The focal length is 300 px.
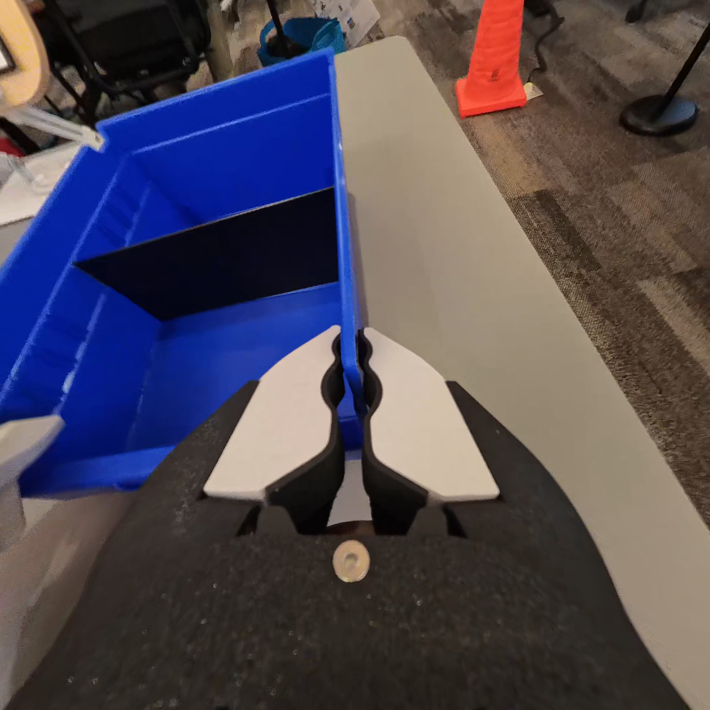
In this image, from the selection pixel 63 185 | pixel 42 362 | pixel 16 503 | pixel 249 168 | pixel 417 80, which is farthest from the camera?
pixel 417 80

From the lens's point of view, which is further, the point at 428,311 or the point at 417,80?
the point at 417,80

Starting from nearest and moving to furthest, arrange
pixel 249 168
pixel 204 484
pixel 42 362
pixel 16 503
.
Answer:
pixel 204 484, pixel 16 503, pixel 42 362, pixel 249 168

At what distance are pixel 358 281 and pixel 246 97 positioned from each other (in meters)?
0.180

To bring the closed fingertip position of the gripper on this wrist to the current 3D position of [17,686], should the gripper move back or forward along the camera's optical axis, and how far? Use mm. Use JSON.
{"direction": "forward", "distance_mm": 28}

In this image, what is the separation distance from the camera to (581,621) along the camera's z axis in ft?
0.142

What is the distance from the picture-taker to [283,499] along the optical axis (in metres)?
0.064

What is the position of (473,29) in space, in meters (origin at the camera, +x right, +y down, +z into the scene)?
(0.728, -1.999, 1.829)

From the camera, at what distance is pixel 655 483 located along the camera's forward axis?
0.510 feet

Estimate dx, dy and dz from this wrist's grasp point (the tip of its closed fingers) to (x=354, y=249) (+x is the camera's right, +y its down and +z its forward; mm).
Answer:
(0, -87, 131)

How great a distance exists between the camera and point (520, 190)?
1.186 metres

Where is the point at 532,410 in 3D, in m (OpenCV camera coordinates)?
(0.109, 0.034, 0.183)

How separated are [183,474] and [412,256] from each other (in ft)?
0.778

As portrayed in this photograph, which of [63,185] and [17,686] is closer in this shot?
[17,686]

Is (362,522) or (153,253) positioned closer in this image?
(362,522)

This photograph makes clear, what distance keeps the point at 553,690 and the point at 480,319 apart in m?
0.203

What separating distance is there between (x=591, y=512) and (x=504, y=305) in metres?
0.135

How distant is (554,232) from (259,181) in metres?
1.143

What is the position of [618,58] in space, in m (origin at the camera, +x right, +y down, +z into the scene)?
(1.264, -1.420, 1.427)

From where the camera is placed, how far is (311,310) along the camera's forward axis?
0.798 ft

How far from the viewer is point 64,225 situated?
0.698 feet

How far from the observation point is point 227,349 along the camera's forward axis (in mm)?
243

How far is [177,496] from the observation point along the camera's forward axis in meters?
0.062

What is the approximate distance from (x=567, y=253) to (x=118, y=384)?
1.262 m

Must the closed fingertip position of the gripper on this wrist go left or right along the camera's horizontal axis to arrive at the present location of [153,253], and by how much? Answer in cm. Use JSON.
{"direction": "left", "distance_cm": 14.1}

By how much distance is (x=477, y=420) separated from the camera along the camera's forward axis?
0.081m

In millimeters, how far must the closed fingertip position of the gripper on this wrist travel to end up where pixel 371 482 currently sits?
81
